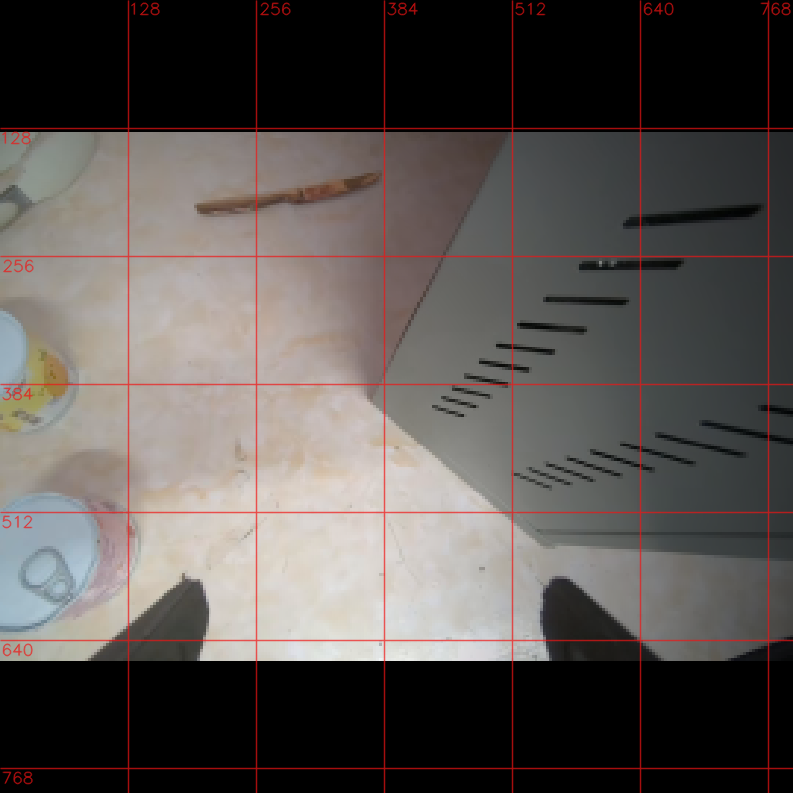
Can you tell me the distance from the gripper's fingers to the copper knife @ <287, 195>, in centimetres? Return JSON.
{"value_cm": 41.4}

